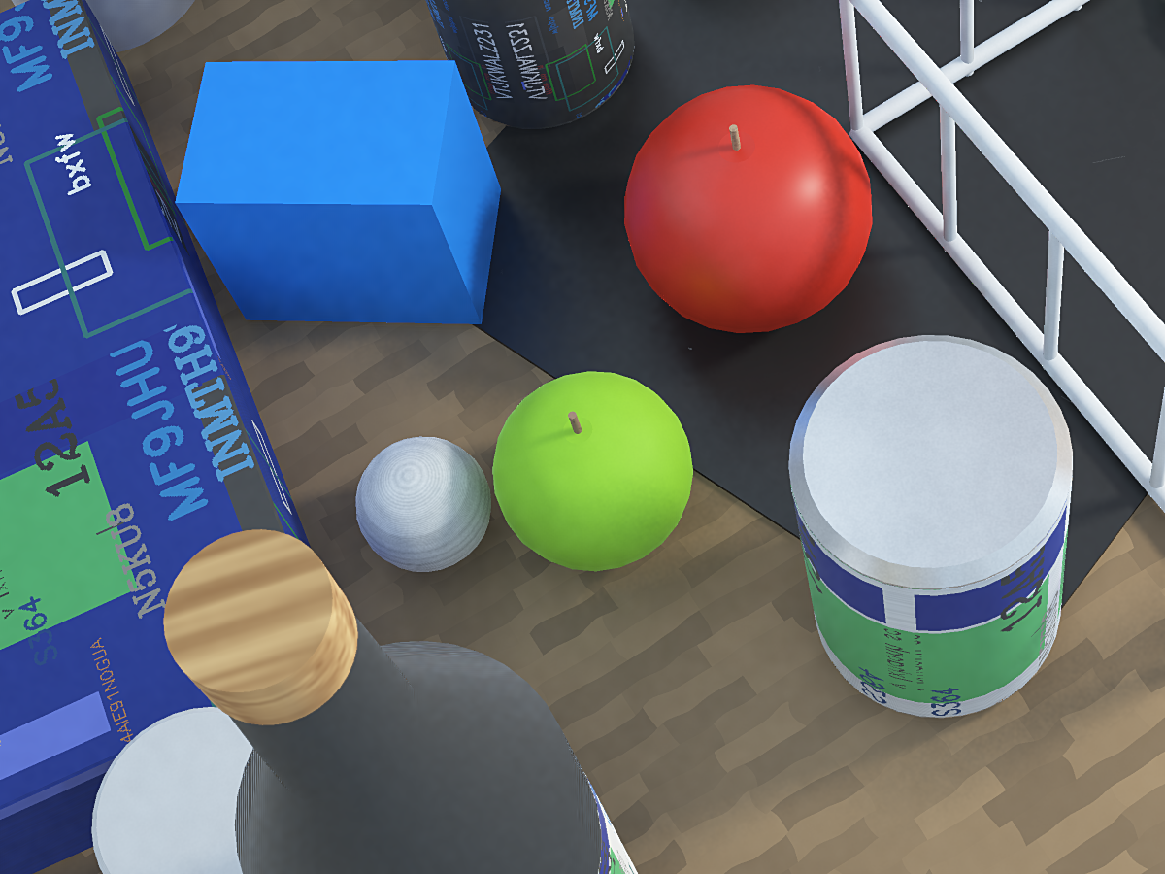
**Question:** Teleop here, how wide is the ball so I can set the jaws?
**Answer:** 42mm.

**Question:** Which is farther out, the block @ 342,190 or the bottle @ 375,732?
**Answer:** The block.

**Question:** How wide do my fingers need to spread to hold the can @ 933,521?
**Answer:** 70mm.

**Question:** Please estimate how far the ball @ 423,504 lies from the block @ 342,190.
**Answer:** 101mm.

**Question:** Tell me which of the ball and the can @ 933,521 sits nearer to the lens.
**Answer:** The can.

